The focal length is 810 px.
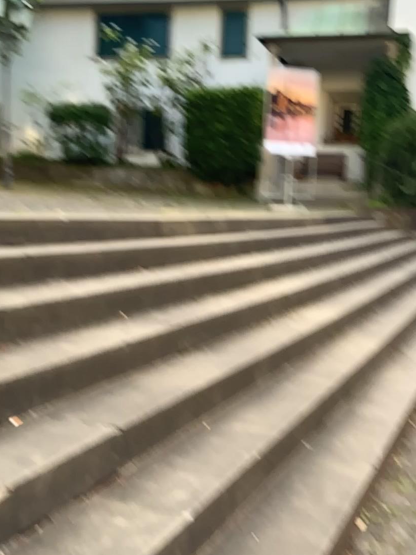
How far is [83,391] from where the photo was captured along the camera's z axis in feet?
9.62

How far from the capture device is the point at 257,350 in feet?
14.4

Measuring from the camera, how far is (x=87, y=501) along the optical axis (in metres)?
2.31

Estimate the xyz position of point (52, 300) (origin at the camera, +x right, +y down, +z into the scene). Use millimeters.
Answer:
(-688, 105, 3613)

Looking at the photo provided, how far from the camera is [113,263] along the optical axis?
4622mm

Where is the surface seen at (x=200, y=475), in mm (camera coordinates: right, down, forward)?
(-26, 696, 2833)

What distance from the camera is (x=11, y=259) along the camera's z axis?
152 inches

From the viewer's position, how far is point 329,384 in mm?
4345

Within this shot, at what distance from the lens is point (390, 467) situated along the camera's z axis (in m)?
3.81

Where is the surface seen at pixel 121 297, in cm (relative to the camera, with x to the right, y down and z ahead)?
(-44, 10, 409)

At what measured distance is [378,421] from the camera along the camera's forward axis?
4.15 meters

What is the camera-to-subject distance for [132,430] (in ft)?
9.38
